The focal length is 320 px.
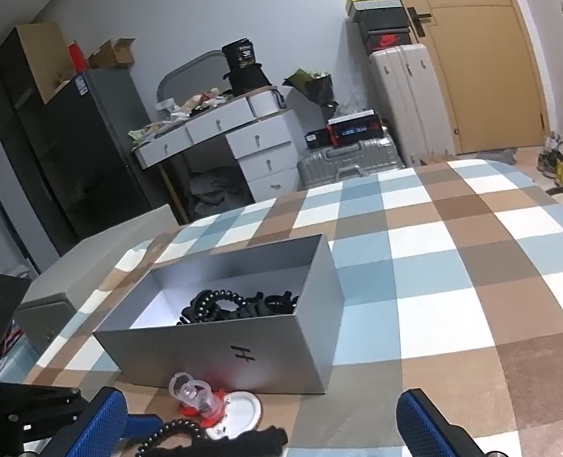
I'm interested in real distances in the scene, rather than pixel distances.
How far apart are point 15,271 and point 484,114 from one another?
10.188 feet

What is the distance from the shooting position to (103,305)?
0.450 meters

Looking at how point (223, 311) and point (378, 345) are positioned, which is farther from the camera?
point (223, 311)

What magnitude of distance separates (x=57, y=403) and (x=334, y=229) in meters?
0.345

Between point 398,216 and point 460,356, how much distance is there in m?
0.231

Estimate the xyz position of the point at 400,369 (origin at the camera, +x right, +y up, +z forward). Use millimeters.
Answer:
(75, -83, 177)

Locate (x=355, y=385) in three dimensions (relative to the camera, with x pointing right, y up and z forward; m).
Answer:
(0.047, -0.094, 0.177)

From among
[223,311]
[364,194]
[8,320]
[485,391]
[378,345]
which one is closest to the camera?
[8,320]

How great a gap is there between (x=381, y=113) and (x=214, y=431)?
208.6cm

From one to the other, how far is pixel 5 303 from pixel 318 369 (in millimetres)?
178

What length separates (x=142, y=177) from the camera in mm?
2015

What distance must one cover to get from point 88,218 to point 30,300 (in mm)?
1933

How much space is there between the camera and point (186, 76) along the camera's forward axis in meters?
2.016

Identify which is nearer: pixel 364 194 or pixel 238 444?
pixel 238 444

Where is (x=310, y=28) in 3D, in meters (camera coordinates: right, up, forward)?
(0.201, 1.312, 1.801)

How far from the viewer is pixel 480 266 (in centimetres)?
23.9

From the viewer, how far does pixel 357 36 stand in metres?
1.772

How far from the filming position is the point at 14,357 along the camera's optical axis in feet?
2.105

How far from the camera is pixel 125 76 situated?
2.066 m

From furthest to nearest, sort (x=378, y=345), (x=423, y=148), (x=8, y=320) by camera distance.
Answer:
(x=423, y=148) → (x=378, y=345) → (x=8, y=320)

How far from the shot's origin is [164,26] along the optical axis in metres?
1.928

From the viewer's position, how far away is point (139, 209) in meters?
2.049

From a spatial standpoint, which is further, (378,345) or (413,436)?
(378,345)
